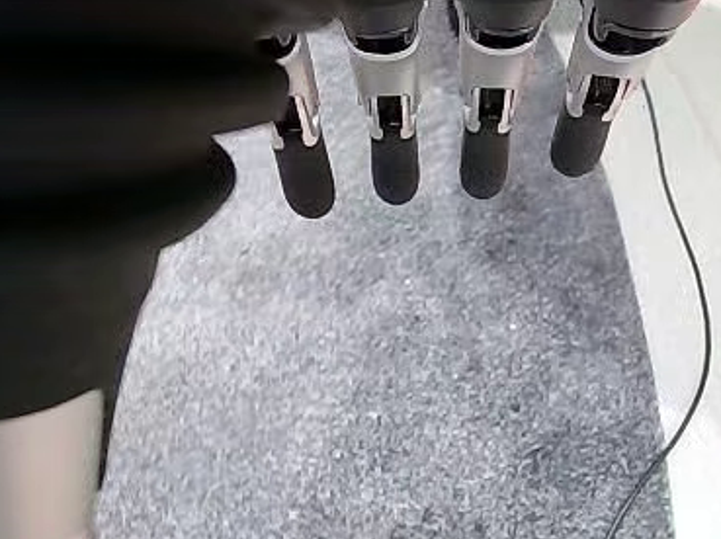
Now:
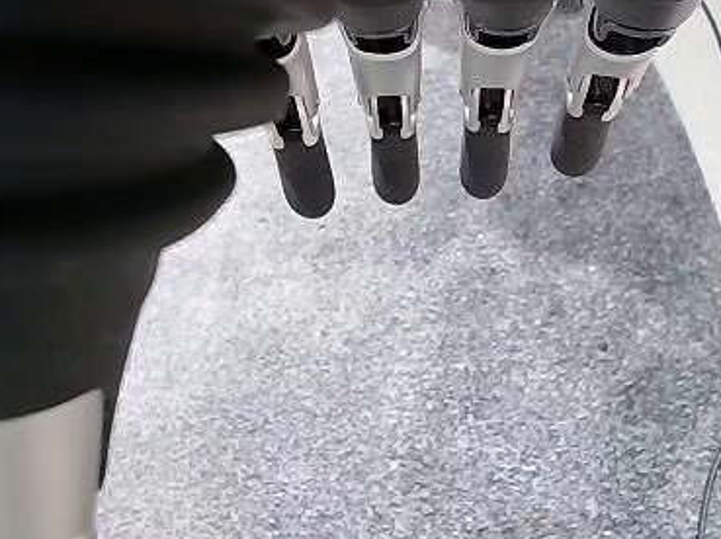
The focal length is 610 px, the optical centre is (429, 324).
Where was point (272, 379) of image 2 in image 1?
[172, 412]
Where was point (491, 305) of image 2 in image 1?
[411, 354]
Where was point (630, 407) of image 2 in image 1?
[534, 471]
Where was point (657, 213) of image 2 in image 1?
[579, 278]
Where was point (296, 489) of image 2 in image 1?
[184, 533]
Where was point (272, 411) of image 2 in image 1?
[168, 446]
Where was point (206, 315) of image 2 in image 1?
hidden
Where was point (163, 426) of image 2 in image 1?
hidden
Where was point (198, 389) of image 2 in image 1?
hidden
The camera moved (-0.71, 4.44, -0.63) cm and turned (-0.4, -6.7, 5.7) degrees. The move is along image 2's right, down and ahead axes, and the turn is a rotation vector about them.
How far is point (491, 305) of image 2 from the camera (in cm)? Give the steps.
Match in image 1: (411, 354)
Lens distortion: small
Without the rotation = (411, 354) rotated by (0.4, 6.7, -5.7) degrees = (485, 348)
Disparity in y = 348 - 305 = 43 px
Pixels from centre = 348 - 324 = 24 px
Depth = (focal length * move down - pixels from centre * move ahead) / disparity = (610 * 4.44 - 24 * (-0.63)) / 43 = (2708.4 - (-15.12)) / 43 = 2723.52 / 43 = 63.3 cm
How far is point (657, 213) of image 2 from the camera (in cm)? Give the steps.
Match in image 1: (579, 278)
Lens distortion: small
Without the rotation = (579, 278) rotated by (0.4, 6.7, -5.7) degrees = (651, 253)
Disparity in y = 253 - 213 = 40 px
Pixels from centre = 253 - 324 = -71 px
Depth = (focal length * move down - pixels from centre * move ahead) / disparity = (610 * 4.44 - (-71) * (-0.63)) / 40 = (2708.4 - 44.73) / 40 = 2663.67 / 40 = 66.6 cm
